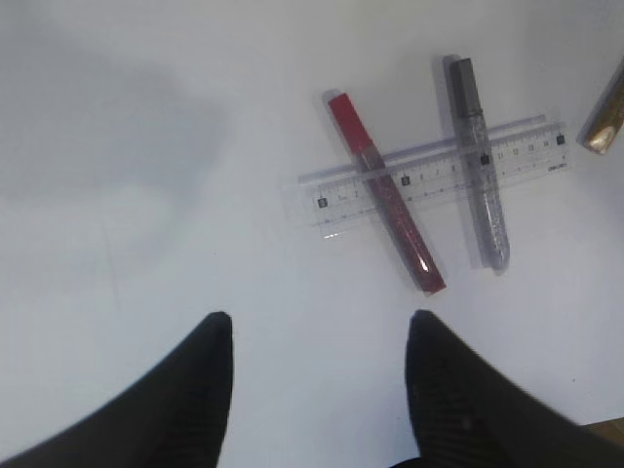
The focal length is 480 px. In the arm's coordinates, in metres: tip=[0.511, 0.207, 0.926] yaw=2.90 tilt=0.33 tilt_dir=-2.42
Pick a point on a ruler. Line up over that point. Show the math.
Ruler: at (430, 173)
Where the gripper would land: (265, 246)
Gap right in the image: about 0.098 m
Gap up in the image: about 0.042 m
Image right, in the arm's axes = (cos(yaw), sin(yaw)) = (cos(2.90), sin(2.90)) = (-0.971, 0.239)
Image up, in the arm's axes = (-sin(yaw), cos(yaw)) = (-0.239, -0.971)
Move = gap right * image right + gap up * image up = 0.098 * (-0.971, 0.239) + 0.042 * (-0.239, -0.971) = (-0.105, -0.017) m
New position = tip + move = (0.511, 0.207) + (-0.105, -0.017) = (0.406, 0.190) m
Length of the move = sqrt((-0.105)^2 + (-0.017)^2) = 0.106 m
Lined up before moving (within 0.02 m)? 0.106 >= 0.02, so no
